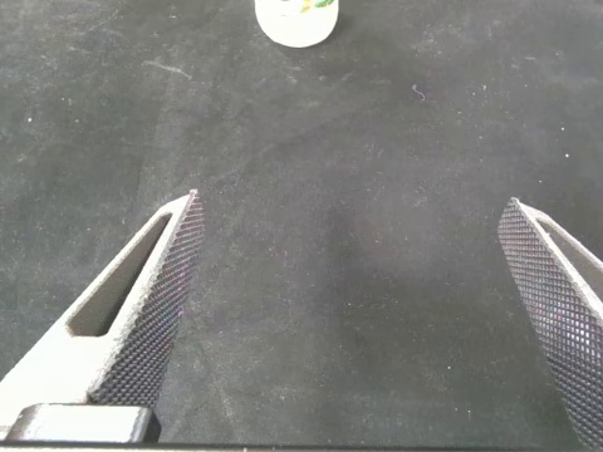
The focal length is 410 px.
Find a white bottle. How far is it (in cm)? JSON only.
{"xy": [297, 20], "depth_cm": 23.7}
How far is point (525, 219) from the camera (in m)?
0.118
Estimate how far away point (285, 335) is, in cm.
18.9
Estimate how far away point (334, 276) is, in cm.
19.9
